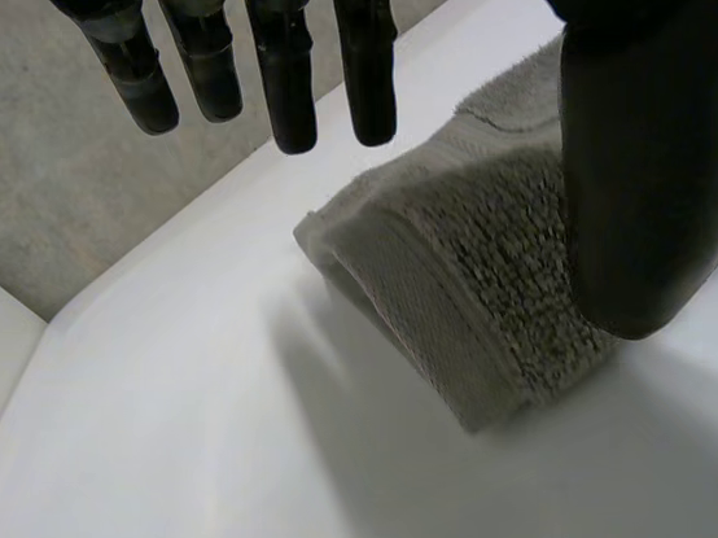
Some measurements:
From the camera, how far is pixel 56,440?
12.6in from the camera.

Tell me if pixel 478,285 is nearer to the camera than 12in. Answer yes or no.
Yes

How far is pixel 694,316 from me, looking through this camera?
Somewhere near 5.2in.

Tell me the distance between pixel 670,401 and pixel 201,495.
My estimate is 6.4in.

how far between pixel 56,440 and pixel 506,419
I get 11.7in.

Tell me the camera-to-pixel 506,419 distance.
Roughly 5.6in.

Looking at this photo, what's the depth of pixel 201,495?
Somewhere near 7.6in.

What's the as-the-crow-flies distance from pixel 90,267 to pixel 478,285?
It comes to 24.7in.

